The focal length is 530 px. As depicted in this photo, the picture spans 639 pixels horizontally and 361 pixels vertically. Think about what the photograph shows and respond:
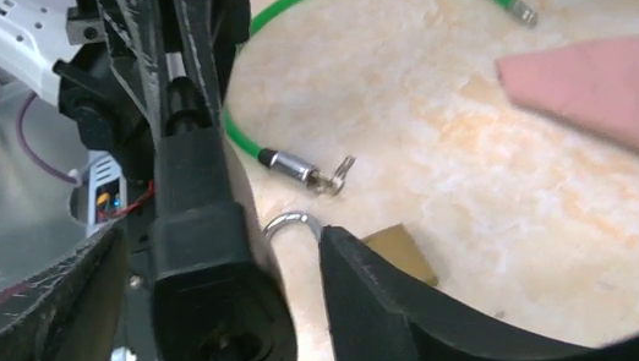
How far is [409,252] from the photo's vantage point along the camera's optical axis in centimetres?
37.7

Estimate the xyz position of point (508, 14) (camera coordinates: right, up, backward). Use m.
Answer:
(0.172, 0.154, -0.513)

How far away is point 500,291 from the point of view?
36.2 cm

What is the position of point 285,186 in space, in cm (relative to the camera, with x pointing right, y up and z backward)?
(-3.1, -0.5, -46.1)

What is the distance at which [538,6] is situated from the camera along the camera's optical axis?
509 millimetres

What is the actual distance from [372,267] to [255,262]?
1.18 inches

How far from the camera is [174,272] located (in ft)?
0.304

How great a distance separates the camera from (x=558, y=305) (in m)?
0.349

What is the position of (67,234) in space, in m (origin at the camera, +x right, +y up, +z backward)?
(-0.246, -0.053, -0.490)

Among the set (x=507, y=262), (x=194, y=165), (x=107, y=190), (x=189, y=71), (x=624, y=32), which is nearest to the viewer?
(x=194, y=165)

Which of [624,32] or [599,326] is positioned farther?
[624,32]

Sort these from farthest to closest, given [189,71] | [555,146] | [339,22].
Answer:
[339,22]
[555,146]
[189,71]

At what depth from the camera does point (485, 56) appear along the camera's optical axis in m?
0.489

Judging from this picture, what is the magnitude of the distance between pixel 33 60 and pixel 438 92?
33.8cm

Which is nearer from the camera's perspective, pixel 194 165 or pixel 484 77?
pixel 194 165

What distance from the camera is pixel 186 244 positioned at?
0.097 meters

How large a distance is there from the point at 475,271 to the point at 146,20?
0.288 m

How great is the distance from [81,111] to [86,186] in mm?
151

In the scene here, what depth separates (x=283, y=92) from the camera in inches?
21.08

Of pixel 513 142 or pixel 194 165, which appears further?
pixel 513 142

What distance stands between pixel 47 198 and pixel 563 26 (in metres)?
0.524

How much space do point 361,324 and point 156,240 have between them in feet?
0.138

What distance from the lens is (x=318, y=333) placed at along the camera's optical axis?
37.5cm
